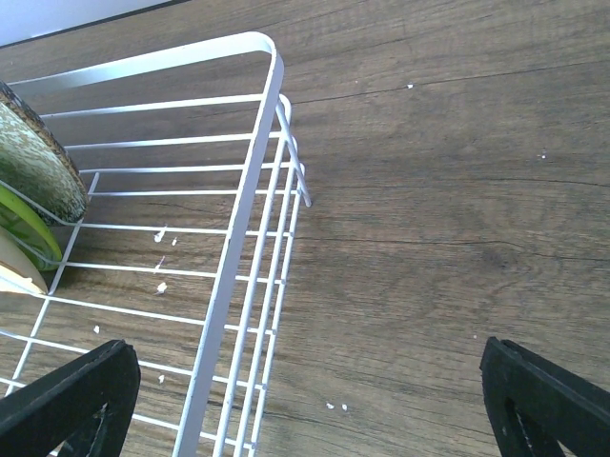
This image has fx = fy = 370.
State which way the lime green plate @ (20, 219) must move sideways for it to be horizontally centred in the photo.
Right

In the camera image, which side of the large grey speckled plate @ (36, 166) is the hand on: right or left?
Right

